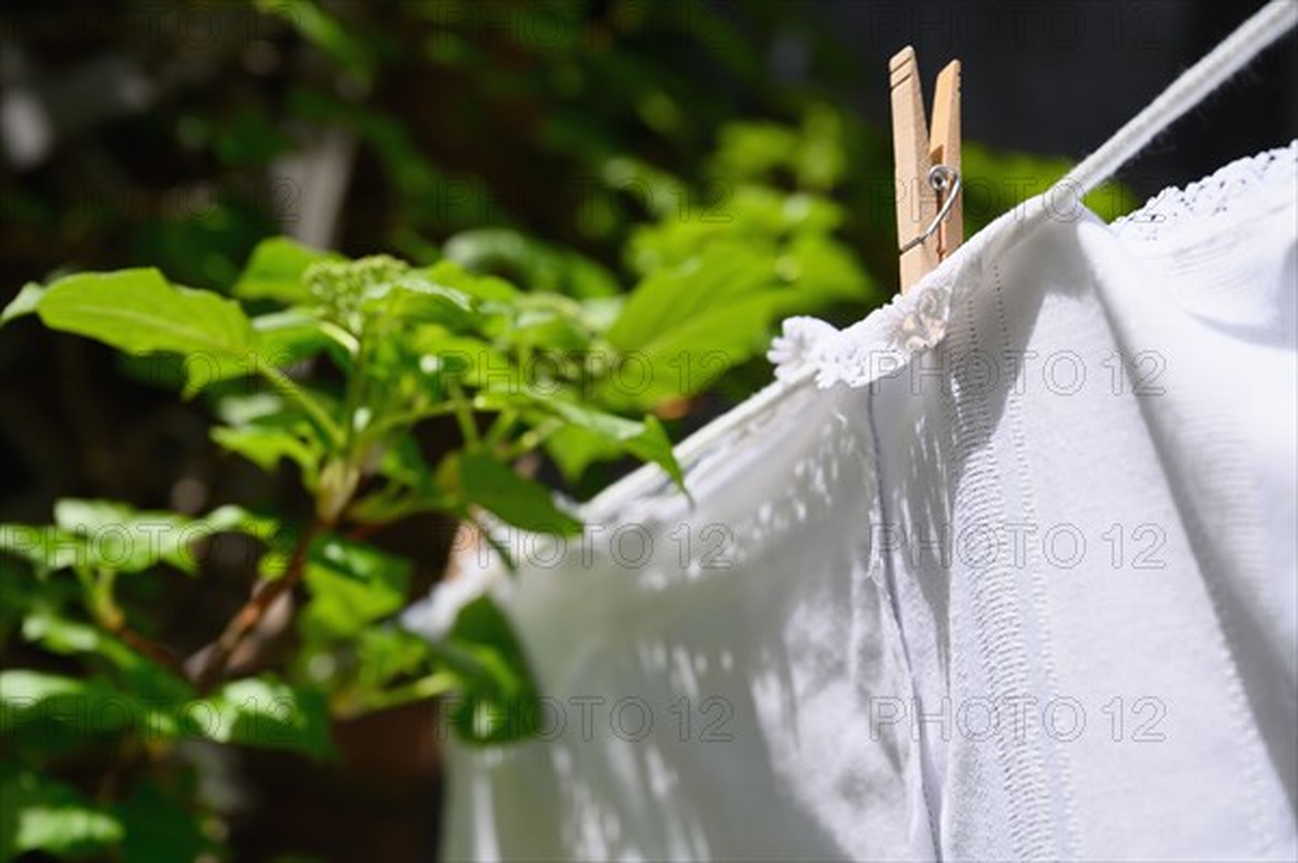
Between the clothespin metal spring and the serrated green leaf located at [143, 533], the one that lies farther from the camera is the serrated green leaf.
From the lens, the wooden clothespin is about fifty-seven centimetres away.
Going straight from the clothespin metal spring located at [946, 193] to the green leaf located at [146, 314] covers twenty-four centimetres.
